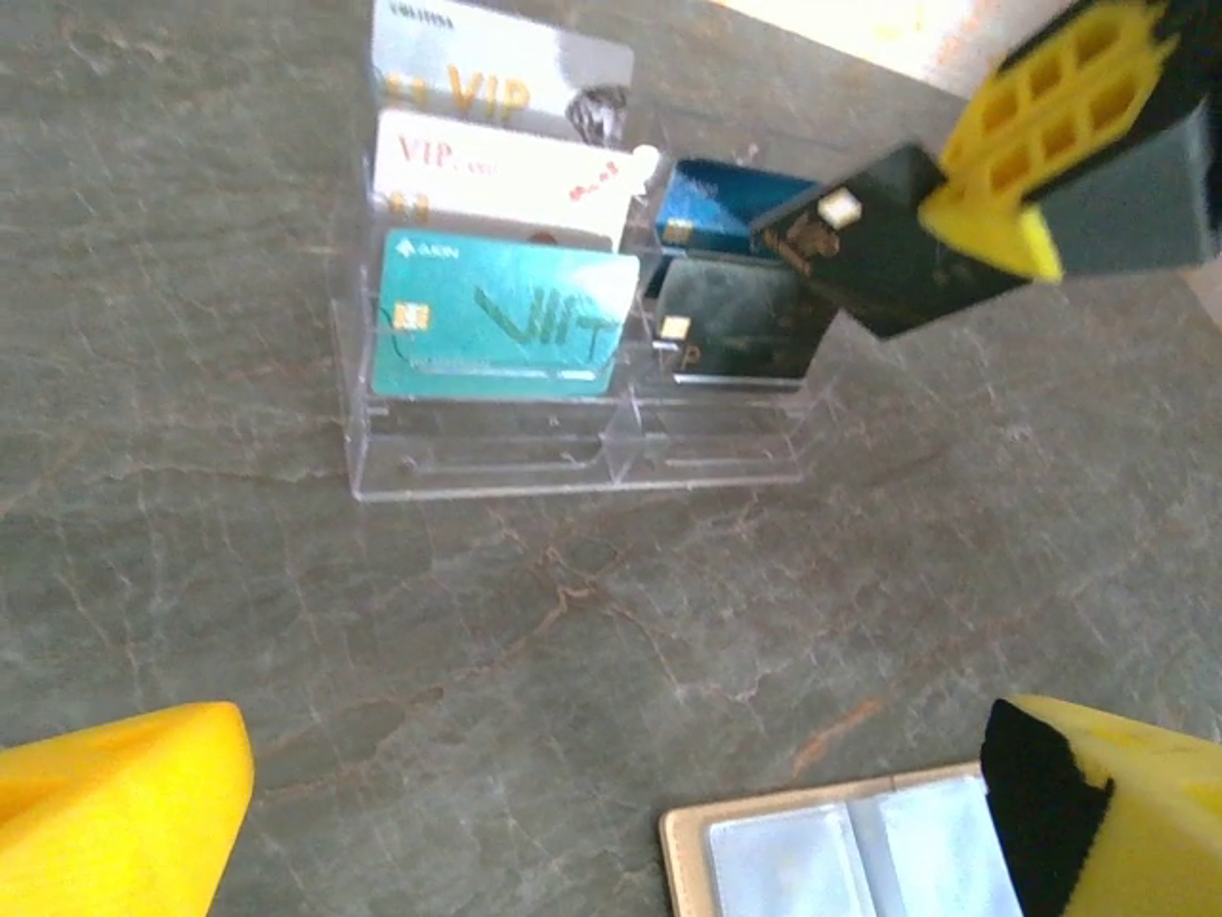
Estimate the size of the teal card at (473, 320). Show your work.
True size: about 8.5 cm
Endpoints: (379, 310), (620, 338)
Apparent size = sqrt((620 - 379)^2 + (338 - 310)^2) = 243 px
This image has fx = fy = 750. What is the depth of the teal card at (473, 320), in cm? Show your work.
Distance from the camera = focal length * true size / apparent size = 750 * 8.5 / 243 = 26.2 cm
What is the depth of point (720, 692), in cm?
27.0
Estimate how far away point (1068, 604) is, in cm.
37.5
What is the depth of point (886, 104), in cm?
59.6
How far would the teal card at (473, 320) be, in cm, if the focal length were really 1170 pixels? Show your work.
Distance from the camera = focal length * true size / apparent size = 1170 * 8.5 / 243 = 40.9 cm
